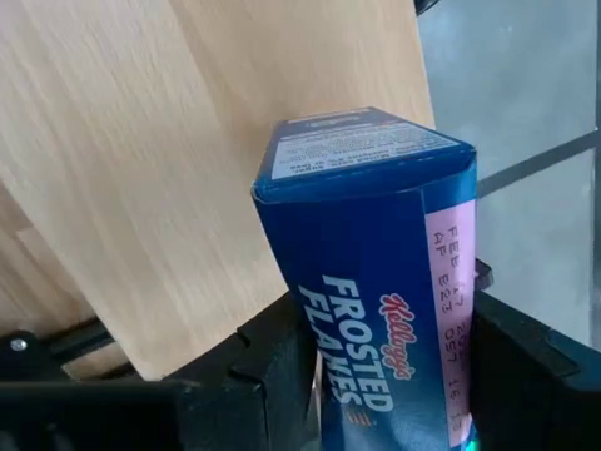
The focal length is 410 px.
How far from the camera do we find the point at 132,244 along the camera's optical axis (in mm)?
200

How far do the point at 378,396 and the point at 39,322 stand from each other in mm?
355

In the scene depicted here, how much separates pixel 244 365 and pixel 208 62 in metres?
0.150

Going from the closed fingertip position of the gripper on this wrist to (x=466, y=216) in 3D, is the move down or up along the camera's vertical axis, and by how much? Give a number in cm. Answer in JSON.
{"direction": "up", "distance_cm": 2.0}

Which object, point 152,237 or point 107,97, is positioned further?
point 152,237

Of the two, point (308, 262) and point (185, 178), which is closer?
point (308, 262)

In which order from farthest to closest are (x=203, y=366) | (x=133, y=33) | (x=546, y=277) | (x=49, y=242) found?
(x=546, y=277), (x=49, y=242), (x=133, y=33), (x=203, y=366)

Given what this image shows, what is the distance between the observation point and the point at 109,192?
189 mm

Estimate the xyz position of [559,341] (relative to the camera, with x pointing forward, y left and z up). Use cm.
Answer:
(6.4, -4.4, -2.0)

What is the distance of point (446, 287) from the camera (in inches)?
2.83

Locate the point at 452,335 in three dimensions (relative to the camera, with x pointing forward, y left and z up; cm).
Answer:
(7.7, -3.0, -2.2)

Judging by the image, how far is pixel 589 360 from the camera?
5.7 cm

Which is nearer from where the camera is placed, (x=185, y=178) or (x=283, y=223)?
(x=283, y=223)

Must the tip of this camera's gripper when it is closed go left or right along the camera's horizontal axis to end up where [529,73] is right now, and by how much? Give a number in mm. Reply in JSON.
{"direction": "right", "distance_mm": 795}

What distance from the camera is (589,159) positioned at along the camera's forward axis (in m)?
1.588

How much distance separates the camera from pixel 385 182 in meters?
0.065

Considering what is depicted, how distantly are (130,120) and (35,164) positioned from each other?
0.041m

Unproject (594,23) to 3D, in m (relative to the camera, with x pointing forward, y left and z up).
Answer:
(1.362, -1.074, 0.744)

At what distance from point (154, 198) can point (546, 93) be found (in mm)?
1639

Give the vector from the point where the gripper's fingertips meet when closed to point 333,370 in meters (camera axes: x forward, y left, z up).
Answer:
(-0.025, 0.017, -0.011)

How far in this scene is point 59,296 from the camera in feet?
1.148

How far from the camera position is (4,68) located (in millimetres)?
164

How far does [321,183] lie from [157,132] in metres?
0.138

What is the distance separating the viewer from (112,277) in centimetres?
20.3

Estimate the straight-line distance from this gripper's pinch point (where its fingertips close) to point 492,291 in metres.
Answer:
1.834

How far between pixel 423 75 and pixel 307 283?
0.555ft

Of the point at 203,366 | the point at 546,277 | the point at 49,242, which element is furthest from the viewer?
the point at 546,277
